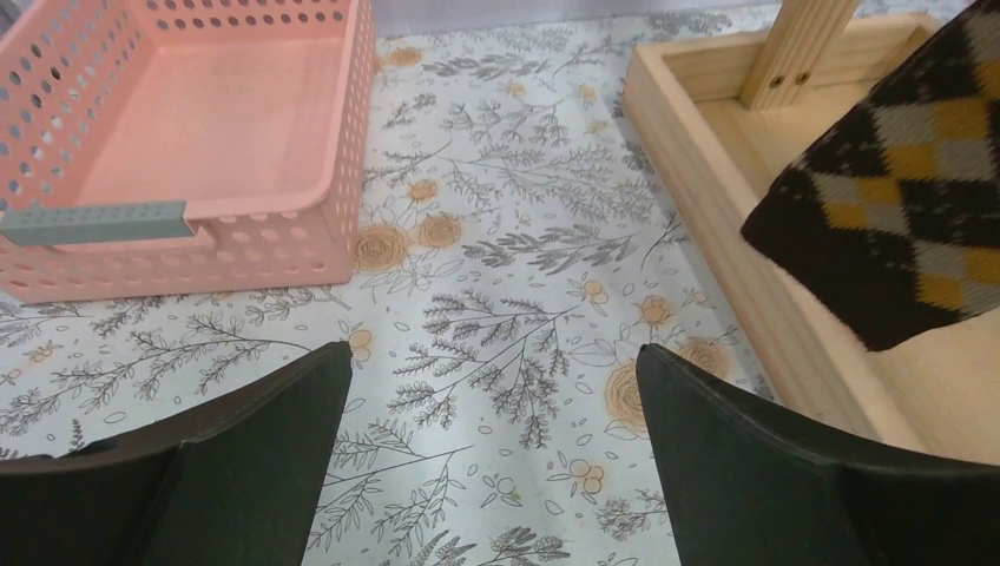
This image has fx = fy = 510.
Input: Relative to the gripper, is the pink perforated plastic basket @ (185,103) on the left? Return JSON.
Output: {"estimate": true}
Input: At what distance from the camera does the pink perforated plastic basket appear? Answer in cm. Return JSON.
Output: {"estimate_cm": 39.6}
